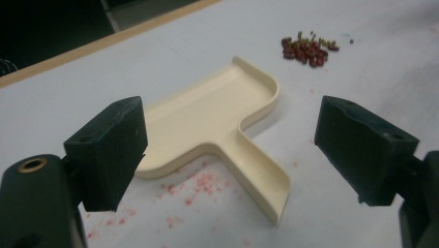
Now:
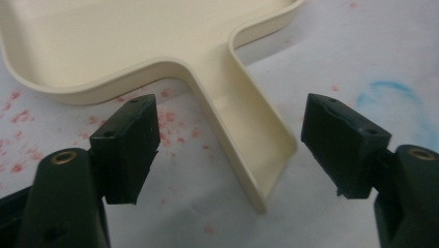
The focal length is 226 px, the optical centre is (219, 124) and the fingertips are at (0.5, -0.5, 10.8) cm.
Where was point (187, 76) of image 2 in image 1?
[217, 150]
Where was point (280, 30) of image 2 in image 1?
[268, 114]
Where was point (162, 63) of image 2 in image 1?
[201, 145]
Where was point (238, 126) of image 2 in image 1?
[253, 174]
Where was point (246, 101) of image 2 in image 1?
[256, 159]
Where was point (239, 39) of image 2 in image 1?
[244, 124]
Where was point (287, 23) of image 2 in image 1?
[272, 109]
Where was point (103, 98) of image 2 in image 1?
[168, 171]
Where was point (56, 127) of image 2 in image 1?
[142, 194]
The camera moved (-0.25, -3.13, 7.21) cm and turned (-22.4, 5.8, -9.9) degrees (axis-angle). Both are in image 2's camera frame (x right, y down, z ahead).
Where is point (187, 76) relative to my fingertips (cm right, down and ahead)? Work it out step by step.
Match in image 1: (217, 150)
Lens distortion: small
With the camera's turn undone = (217, 150) rotated by (22.4, -5.8, 9.9) degrees = (197, 57)
Shift in y = 57 − 76 = -19 px
Pixels from centre = 57 − 124 = -67 px
Depth = (focal length × move down − pixels from centre × move ahead) ÷ shift = (226 × (-3.13) − (-67) × 7.21) ÷ (-19) = (-707.38 − (-483.07)) ÷ (-19) = -224.31 ÷ (-19) = 11.8 cm
Right of the camera = (x − centre x) × depth ÷ focal length = (187 − 219) × 11.8 ÷ 226 = -1.7 cm
Down from the camera = (y − centre y) × depth ÷ focal length = (76 − 124) × 11.8 ÷ 226 = -2.5 cm
Offset = (right, down, depth) − fingertips = (-1.7, -2.5, 11.8) − (0.5, -0.5, 10.8) = (-2.2, -2.0, 1.0) cm
Between the fingers? no
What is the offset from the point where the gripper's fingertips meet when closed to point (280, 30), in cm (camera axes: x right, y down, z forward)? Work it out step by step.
Match in image 1: (268, 114)
Lens distortion: small
With the camera's turn undone = (268, 114) rotated by (22.4, -5.8, 9.9) degrees = (257, 28)
Shift in x = 257 − 280 = -23 px
Pixels from centre = 257 − 219 = 38 px
Depth = (focal length × move right − pixels from centre × move ahead) ÷ shift = (226 × (-0.25) − 38 × 7.21) ÷ (-23) = (-56.5 − 273.98) ÷ (-23) = -330.48 ÷ (-23) = 14.4 cm
Right of the camera = (x − centre x) × depth ÷ focal length = (280 − 219) × 14.4 ÷ 226 = 3.9 cm
Down from the camera = (y − centre y) × depth ÷ focal length = (30 − 124) × 14.4 ÷ 226 = -6.0 cm
Offset = (right, down, depth) − fingertips = (3.9, -6.0, 14.4) − (0.5, -0.5, 10.8) = (3.4, -5.5, 3.6) cm
Between the fingers? no
